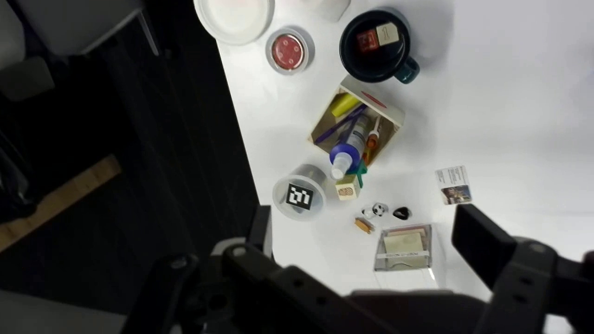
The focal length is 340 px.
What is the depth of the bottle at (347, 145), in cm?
54.1
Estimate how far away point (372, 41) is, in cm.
53.6
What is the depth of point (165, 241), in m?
2.392
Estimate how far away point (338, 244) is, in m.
0.847
